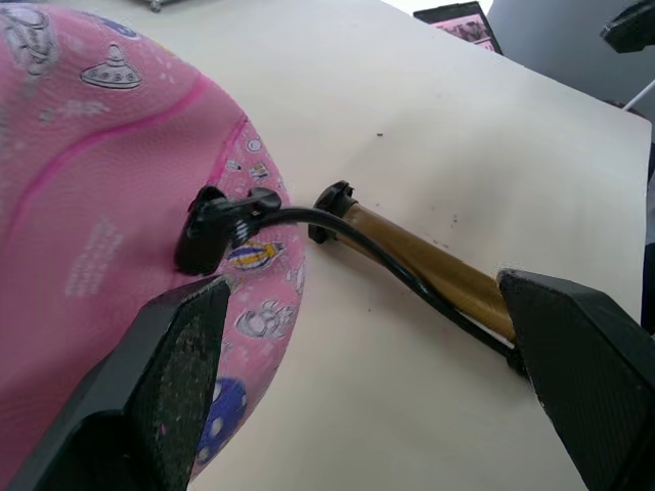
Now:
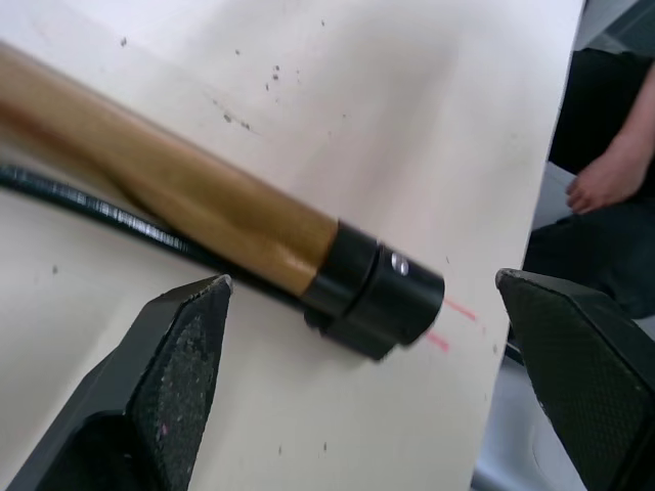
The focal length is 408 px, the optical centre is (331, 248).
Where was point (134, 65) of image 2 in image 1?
[385, 215]
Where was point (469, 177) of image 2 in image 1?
[584, 280]
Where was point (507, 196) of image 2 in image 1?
[615, 294]
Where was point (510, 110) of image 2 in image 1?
[604, 240]
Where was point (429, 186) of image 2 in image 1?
hidden
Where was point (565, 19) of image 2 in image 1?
[633, 181]
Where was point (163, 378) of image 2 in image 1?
on the gripper
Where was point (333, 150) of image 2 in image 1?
[495, 261]
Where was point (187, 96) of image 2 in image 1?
[413, 230]
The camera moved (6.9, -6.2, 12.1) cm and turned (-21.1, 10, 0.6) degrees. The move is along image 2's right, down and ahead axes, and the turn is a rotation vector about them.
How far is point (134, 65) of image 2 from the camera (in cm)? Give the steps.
Same point in image 1: (385, 215)
Lens distortion: small
Corrected for the turn = (385, 215) rotated by (21.1, -10, -0.6) degrees = (313, 52)
Disparity in x = 313 - 134 = 179 px
Pixels from centre = 313 - 331 = -18 px
Depth = (focal length * move right - pixels from centre * move ahead) / disparity = (408 * 6.9 - (-18) * 12.1) / 179 = (2815.2 - (-217.8)) / 179 = 3033 / 179 = 16.9 cm
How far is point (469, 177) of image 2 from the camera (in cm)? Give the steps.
Same point in image 1: (584, 280)
Lens distortion: small
Corrected for the turn = (584, 280) rotated by (21.1, -10, -0.6) degrees = (501, 128)
Disparity in y = 128 - 177 = -49 px
Pixels from centre = 128 - 248 = -120 px
Depth = (focal length * move down - pixels from centre * move ahead) / disparity = (408 * (-6.2) - (-120) * 12.1) / (-49) = (-2529.6 - (-1452)) / (-49) = -1077.6 / (-49) = 22.0 cm
